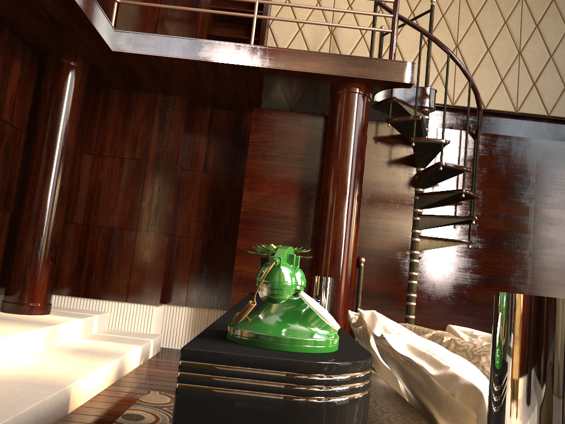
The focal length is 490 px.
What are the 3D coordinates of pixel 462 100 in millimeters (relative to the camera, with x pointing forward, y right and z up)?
(4607, 1696, 1047)

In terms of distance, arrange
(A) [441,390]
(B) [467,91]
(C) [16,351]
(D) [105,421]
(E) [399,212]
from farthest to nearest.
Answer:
1. (B) [467,91]
2. (E) [399,212]
3. (C) [16,351]
4. (D) [105,421]
5. (A) [441,390]

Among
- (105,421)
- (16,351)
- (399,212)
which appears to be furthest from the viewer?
(399,212)

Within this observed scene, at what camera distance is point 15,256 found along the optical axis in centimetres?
346

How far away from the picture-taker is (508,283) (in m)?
3.85

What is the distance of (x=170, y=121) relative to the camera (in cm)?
430

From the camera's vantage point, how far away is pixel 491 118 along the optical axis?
469 centimetres

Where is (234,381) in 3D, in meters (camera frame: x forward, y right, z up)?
(0.54, -0.05, -0.19)

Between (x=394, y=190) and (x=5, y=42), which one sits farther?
(x=394, y=190)

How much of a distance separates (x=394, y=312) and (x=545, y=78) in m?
2.75

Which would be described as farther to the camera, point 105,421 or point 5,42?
point 5,42

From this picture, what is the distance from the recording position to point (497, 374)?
0.44 metres

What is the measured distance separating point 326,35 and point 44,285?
10.8ft

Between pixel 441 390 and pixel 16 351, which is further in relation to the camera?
pixel 16 351

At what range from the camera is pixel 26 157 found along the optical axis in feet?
12.3

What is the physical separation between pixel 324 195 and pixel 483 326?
1.62m

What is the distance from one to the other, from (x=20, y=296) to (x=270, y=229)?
1.85 metres

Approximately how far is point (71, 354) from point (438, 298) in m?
2.65

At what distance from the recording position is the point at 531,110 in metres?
4.61

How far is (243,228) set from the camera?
3.87 meters

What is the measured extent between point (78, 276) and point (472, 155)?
3409mm

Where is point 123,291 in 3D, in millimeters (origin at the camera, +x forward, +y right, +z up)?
(4104, -1335, -669)

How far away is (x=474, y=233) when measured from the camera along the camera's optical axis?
3892 millimetres
